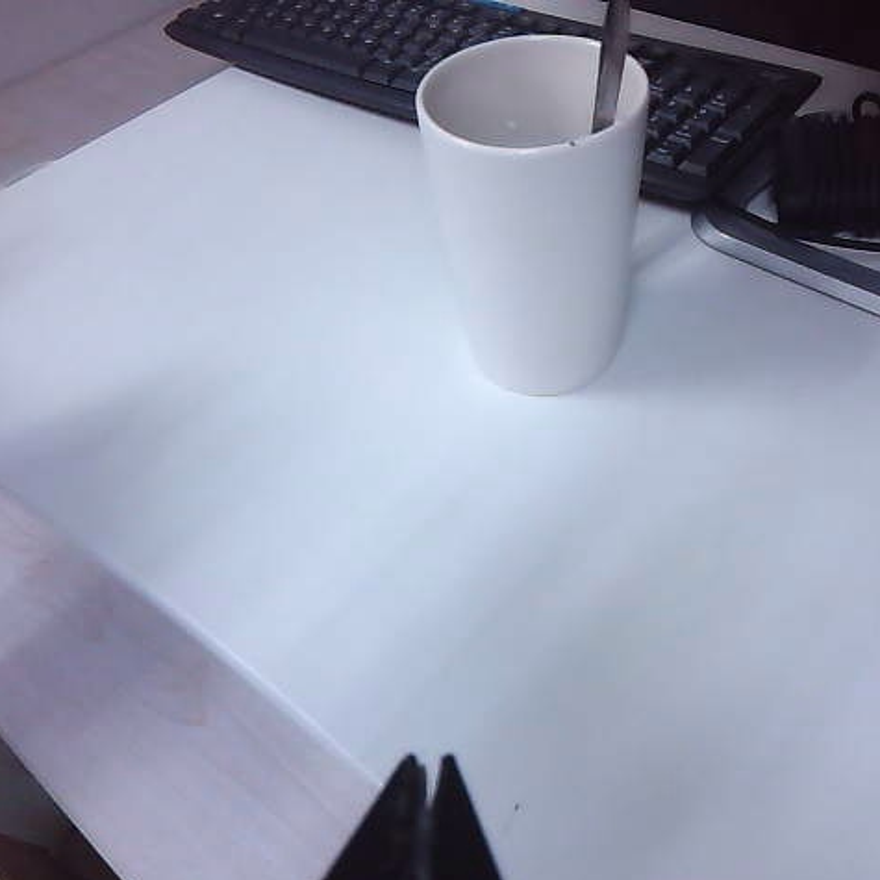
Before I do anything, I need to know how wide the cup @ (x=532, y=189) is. Best guess: 7.3 centimetres.
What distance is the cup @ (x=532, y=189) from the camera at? It's 28.9 centimetres away.
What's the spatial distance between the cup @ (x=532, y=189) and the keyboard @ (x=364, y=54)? Approximately 31.6 centimetres.
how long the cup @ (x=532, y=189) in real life Roughly 14.2 centimetres.
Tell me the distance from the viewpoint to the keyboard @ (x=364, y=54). Somewhere near 54.2 centimetres.
